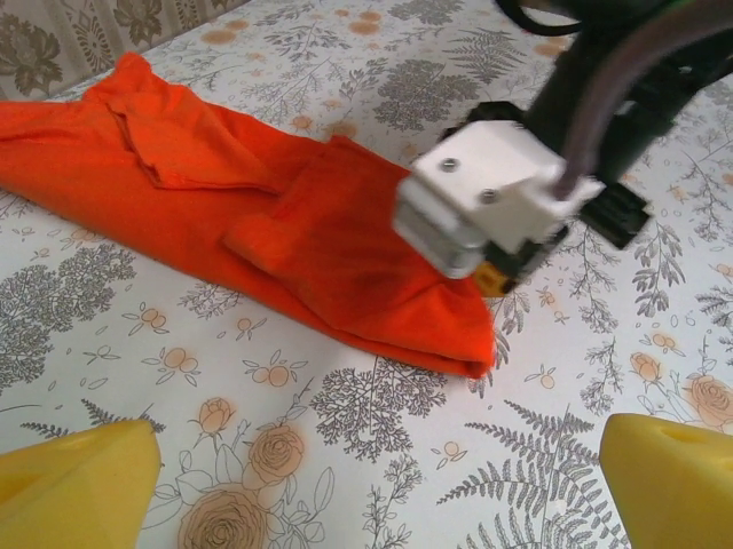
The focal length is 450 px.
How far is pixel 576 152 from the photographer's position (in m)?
0.139

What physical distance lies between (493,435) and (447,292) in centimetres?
8.2

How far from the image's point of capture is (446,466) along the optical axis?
226 mm

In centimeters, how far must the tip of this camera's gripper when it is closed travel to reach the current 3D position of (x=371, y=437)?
14.8

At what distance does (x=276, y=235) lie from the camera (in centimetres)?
29.6

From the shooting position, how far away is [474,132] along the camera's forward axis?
18.3 cm

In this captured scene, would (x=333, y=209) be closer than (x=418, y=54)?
Yes

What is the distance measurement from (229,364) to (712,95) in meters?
0.597

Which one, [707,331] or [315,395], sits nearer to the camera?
[315,395]

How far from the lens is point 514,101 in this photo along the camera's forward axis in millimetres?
471

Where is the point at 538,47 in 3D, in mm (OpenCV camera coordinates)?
(215, -291, 564)

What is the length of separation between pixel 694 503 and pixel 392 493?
0.553 feet

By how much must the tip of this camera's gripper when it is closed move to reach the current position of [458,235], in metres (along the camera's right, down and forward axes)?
(0.031, -0.049, 0.070)

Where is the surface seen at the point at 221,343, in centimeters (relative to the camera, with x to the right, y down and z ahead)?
(-8.8, 4.1, 26.3)

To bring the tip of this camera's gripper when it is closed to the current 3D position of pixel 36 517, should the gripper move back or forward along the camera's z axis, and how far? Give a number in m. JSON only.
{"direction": "back", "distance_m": 0.031}

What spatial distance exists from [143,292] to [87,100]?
211mm

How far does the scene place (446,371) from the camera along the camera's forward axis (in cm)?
25.3

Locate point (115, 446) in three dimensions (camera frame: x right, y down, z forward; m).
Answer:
(-0.046, 0.031, 0.080)

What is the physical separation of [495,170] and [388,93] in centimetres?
33.0

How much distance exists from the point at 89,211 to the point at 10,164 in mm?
71

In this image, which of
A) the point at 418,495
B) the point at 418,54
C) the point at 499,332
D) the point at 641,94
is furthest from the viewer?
the point at 418,54

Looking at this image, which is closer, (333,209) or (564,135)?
(564,135)

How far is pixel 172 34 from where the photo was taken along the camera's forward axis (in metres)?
0.560

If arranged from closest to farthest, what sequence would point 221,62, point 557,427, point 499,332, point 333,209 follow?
point 557,427 < point 499,332 < point 333,209 < point 221,62

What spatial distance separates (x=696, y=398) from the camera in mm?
258

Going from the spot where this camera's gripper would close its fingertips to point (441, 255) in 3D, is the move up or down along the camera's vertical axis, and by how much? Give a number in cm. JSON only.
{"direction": "up", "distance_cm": 4.2}

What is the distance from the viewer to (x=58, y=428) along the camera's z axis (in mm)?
226
